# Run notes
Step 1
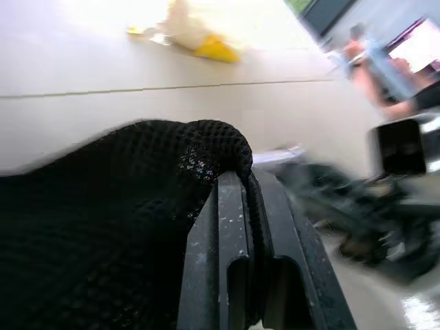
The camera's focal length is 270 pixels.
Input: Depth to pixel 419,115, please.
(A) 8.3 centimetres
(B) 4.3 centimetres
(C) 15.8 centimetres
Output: (C) 15.8 centimetres
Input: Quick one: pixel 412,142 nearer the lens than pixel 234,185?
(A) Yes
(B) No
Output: (B) No
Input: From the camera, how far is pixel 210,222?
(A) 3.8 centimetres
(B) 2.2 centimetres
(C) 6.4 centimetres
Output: (C) 6.4 centimetres
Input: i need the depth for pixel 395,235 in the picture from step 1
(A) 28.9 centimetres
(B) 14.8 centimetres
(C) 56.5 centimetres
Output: (B) 14.8 centimetres
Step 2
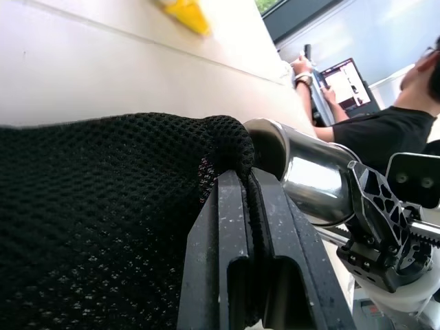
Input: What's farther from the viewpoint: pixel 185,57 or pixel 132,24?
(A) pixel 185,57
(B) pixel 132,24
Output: (A) pixel 185,57
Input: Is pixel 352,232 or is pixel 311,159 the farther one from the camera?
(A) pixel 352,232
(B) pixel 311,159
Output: (A) pixel 352,232
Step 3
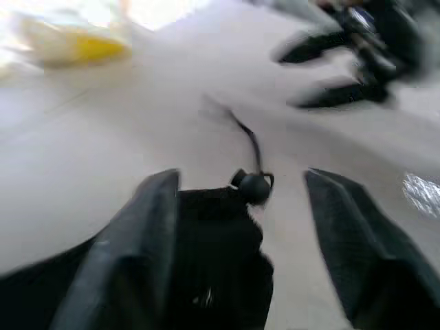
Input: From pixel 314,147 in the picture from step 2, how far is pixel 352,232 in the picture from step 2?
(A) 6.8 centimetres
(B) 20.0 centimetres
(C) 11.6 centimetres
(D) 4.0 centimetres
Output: (A) 6.8 centimetres
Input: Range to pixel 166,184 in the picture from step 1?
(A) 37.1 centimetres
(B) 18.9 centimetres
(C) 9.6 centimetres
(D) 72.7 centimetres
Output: (C) 9.6 centimetres
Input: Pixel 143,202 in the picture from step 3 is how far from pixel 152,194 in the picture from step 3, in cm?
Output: 0.4 centimetres.
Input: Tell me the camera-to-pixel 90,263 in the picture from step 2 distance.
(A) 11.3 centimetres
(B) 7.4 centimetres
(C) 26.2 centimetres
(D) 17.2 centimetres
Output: (B) 7.4 centimetres
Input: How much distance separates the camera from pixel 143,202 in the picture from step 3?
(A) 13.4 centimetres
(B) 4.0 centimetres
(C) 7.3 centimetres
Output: (C) 7.3 centimetres
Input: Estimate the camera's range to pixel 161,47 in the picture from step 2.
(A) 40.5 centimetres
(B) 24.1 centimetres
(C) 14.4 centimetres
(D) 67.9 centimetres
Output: (B) 24.1 centimetres
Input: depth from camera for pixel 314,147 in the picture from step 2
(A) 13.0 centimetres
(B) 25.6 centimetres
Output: (A) 13.0 centimetres
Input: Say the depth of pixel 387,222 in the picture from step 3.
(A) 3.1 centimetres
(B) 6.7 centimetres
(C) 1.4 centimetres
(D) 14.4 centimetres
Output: (B) 6.7 centimetres
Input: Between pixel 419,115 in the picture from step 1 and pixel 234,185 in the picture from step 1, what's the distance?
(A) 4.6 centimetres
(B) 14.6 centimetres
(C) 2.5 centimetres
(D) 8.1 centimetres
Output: (B) 14.6 centimetres
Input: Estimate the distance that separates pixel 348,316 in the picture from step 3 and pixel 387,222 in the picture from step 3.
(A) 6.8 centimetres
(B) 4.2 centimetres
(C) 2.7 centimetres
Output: (C) 2.7 centimetres
